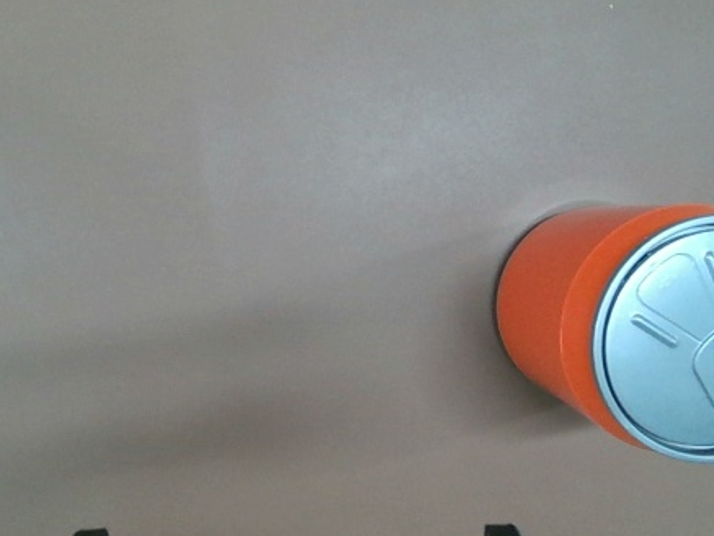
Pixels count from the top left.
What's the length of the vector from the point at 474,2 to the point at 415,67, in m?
0.079
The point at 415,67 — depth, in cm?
59.6
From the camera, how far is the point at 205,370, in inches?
23.9
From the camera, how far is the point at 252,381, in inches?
24.0
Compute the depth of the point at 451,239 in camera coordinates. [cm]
61.0
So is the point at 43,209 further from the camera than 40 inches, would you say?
no
